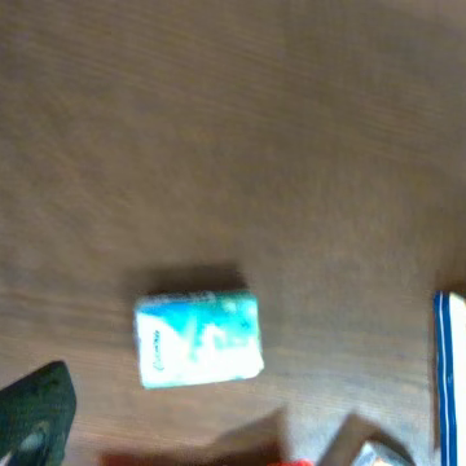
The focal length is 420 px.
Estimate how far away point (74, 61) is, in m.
0.262
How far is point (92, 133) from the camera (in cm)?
26.7
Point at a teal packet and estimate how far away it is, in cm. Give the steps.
Position in the image: (197, 329)
Opposite edges: (137, 344), (260, 331)
Span in pixels = √((260 − 137)² + (344 − 331)²) = 124 px
Actual span ≈ 7.5 cm
Depth = focal length × actual span ÷ span in pixels = 420 × 7.5 ÷ 124 = 25.4 cm
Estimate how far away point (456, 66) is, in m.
0.300
